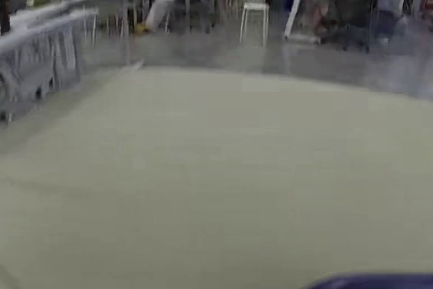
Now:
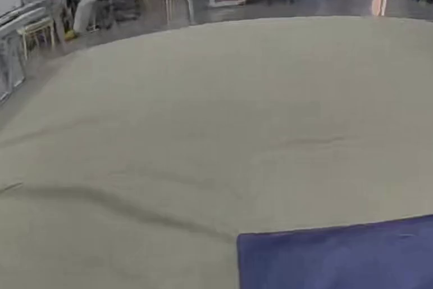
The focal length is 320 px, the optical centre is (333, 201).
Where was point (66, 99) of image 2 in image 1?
[88, 142]
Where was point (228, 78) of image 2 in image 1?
[275, 183]
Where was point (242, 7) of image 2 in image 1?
[316, 45]
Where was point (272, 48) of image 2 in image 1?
[337, 139]
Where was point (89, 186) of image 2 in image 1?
out of view
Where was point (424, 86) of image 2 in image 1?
out of view
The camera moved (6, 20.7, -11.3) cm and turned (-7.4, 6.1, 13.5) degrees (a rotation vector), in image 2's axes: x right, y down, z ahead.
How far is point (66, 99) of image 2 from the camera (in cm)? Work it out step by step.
In image 1: (88, 142)
Lens distortion: too large to triangulate
Estimated depth ≈ 63.1 cm
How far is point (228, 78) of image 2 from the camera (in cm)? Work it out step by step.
In image 1: (275, 183)
Lens distortion: too large to triangulate
Estimated depth ≈ 67.8 cm
